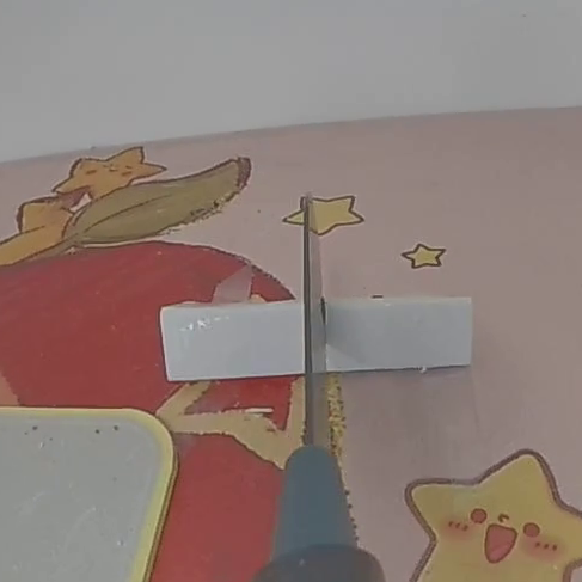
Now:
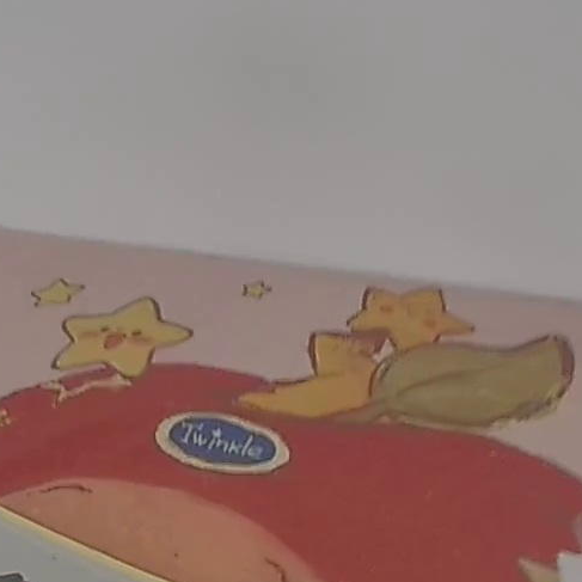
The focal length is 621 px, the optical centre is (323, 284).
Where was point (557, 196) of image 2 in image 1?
[219, 37]
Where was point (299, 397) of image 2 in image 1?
[3, 252]
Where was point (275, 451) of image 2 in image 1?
out of view
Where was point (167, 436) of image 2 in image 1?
out of view
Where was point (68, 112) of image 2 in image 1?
out of view
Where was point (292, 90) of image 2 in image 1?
out of view
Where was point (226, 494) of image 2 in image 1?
out of view
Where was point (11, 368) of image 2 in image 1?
out of view
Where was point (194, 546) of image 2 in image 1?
out of view
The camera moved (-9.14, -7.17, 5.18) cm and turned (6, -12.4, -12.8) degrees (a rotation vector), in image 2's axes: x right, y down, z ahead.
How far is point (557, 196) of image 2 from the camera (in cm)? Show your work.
Same point in image 1: (219, 37)
Lens distortion: too large to triangulate
Depth ≈ 36.5 cm
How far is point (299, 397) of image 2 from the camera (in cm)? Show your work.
Same point in image 1: (3, 252)
Lens distortion: too large to triangulate
Depth ≈ 31.2 cm
